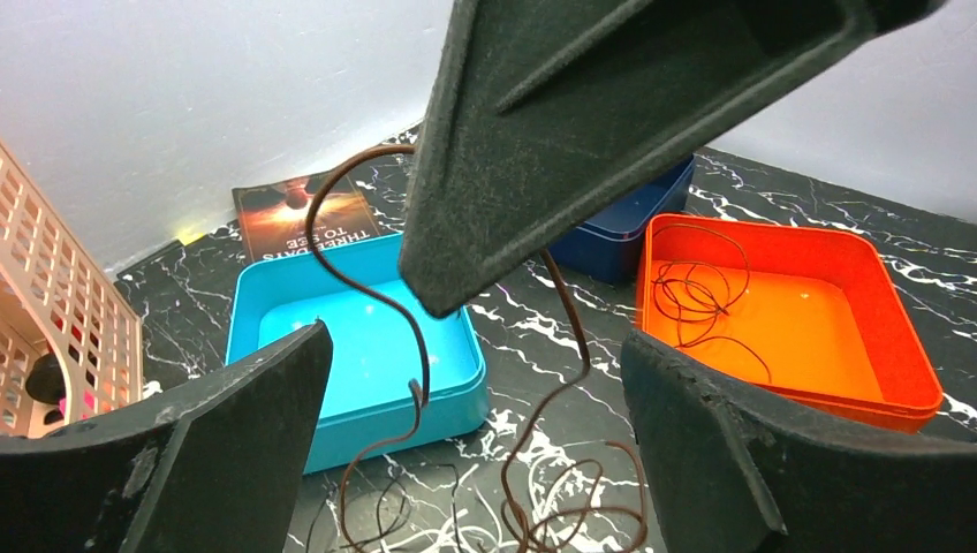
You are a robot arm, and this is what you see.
Determine whether the orange tray at pixel column 819, row 317 is positioned to the right of the gripper in the frame.
(1) Yes
(2) No
-> 1
From the tips of the fingers, how far forward along the approach axis is the orange tray at pixel column 819, row 317?
(1) 0.290 m
(2) 0.170 m
-> 2
